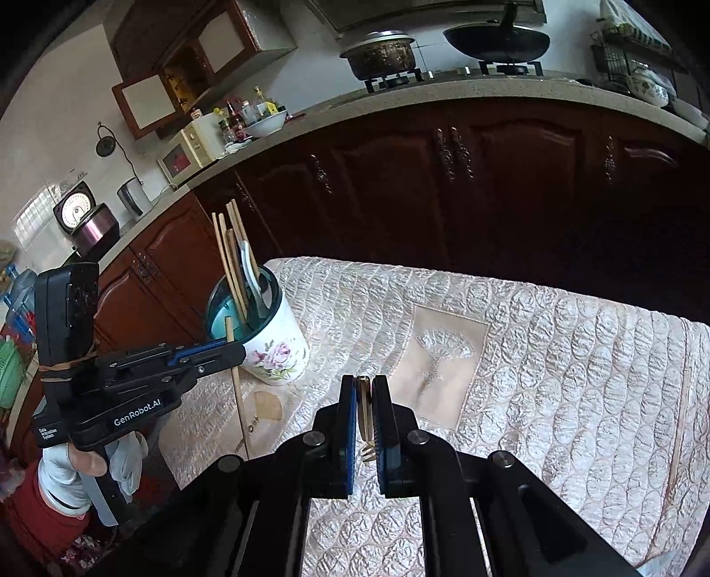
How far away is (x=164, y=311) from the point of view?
1.07 m

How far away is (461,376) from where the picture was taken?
0.30 meters

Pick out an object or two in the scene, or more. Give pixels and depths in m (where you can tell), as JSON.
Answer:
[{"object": "gold fork", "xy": [367, 448]}, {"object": "cup", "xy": [275, 350], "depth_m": 0.329}]

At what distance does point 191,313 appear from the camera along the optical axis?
3.953 feet

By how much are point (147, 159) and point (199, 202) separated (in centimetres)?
72.8

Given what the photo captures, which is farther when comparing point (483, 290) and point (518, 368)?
point (483, 290)

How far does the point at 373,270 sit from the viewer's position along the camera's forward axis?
1.307 feet

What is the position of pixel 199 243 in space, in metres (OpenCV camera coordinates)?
(-0.795, -0.363, 1.180)

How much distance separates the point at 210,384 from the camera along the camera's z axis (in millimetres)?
420

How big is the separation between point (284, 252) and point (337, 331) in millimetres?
884

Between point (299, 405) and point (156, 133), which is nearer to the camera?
point (299, 405)

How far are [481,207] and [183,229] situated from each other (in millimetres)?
1267

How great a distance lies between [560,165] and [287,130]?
2.525ft

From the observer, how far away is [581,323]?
23.2 cm

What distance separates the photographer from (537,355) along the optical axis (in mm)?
259

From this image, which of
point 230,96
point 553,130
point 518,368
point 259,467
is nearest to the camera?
point 259,467

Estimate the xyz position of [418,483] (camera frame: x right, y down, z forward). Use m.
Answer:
(0.016, 0.045, 0.062)

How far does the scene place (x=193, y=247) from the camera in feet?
3.78
